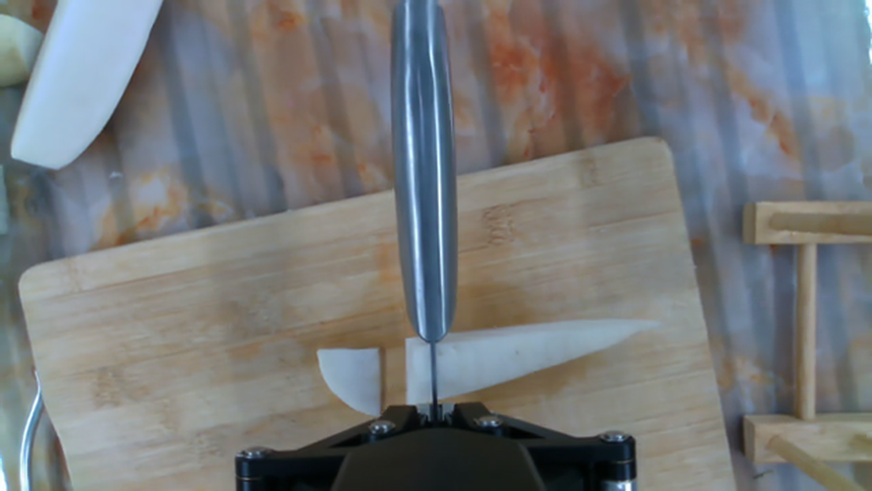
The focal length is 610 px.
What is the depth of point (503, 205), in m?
0.312
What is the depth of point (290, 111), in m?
0.326
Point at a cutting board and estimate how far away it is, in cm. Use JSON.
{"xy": [183, 321], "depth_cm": 31.4}
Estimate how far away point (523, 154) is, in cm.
32.8
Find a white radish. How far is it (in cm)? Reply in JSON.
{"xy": [349, 367], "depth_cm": 30.9}
